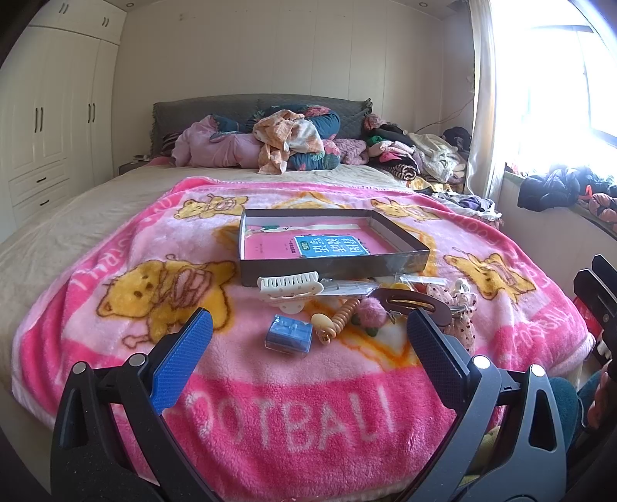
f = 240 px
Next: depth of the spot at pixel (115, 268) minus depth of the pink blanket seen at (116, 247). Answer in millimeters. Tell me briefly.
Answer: Close to -55 mm.
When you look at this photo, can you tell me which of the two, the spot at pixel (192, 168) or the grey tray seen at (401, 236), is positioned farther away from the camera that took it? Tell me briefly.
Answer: The spot at pixel (192, 168), by depth.
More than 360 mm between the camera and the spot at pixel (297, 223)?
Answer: Yes
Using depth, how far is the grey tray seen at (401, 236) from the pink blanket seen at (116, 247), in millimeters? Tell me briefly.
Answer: roughly 583 mm
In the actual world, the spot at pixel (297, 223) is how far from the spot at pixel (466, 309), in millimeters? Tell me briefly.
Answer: Around 382 mm.
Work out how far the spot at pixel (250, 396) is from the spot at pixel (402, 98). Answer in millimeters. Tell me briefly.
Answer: Close to 2864 mm.
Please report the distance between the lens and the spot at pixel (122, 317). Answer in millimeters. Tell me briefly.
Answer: Looks like 224 mm.
